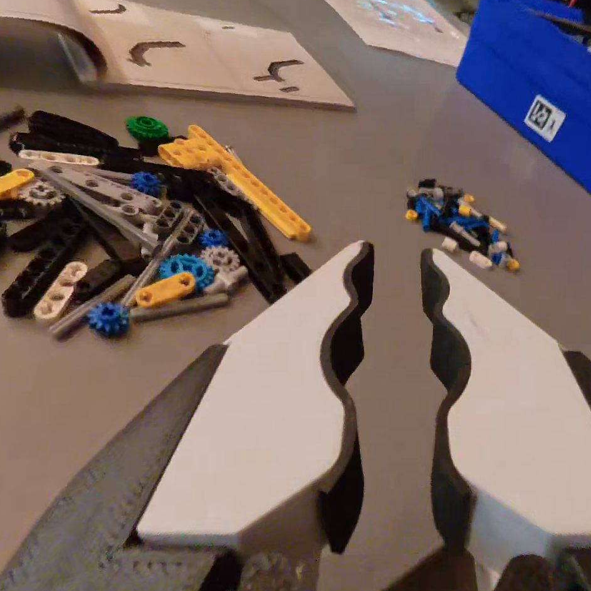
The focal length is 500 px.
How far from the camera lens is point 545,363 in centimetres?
8.4

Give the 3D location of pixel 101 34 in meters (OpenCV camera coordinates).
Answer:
(-0.121, -0.174, 0.375)

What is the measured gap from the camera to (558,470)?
6.5 centimetres

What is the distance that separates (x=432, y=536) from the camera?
0.592 feet

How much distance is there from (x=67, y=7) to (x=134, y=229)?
0.17m

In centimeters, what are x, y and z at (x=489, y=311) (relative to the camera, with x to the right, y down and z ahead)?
(4.1, 0.3, 9.9)

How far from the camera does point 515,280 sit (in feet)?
1.03

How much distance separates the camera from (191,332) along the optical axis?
22.4 cm

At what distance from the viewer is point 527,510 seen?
0.06 m

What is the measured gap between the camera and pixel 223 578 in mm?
64

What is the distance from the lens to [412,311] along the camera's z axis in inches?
10.47

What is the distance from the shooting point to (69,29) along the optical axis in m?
0.31

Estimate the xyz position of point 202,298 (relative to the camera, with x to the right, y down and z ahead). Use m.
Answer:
(-0.036, 0.001, 0.233)
